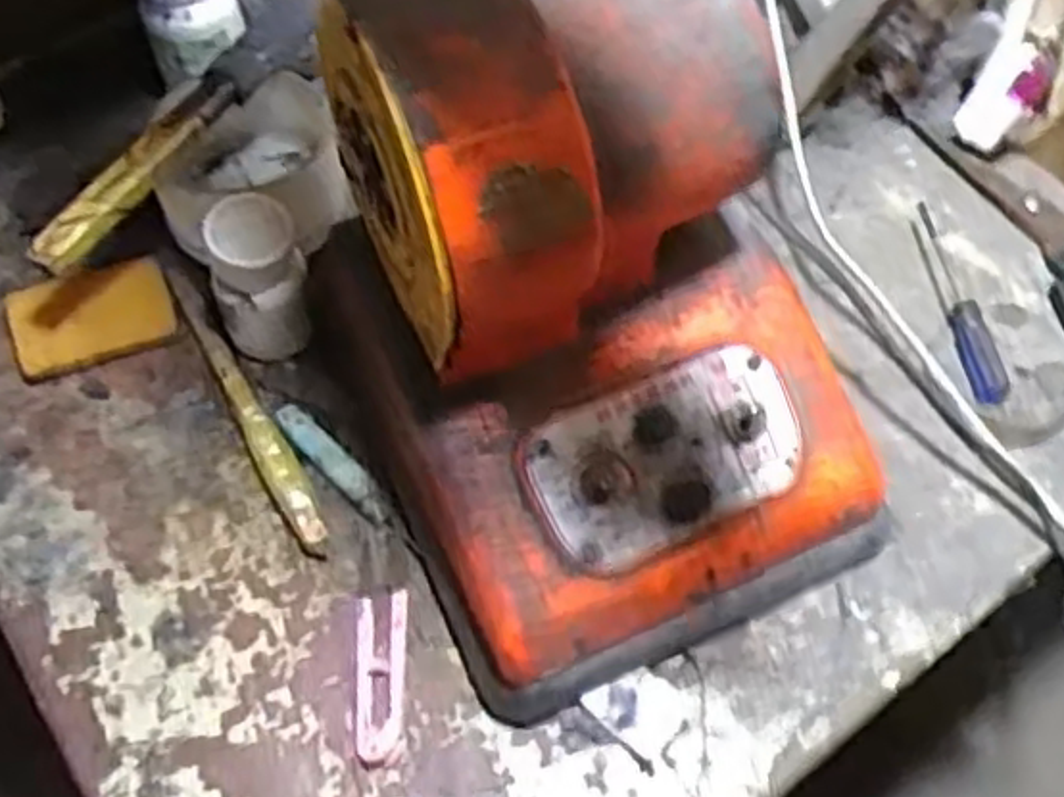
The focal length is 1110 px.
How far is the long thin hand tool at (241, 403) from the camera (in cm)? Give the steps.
Edges: (170, 257), (322, 558)
Physical span parallel to the image plane ~ 15.8 cm
Span in pixels = sqrt((322 - 170)**2 + (558 - 257)**2) = 337 px
Depth = focal length * physical span / span in pixels = 1110 * 15.8 / 337 = 52.0 cm
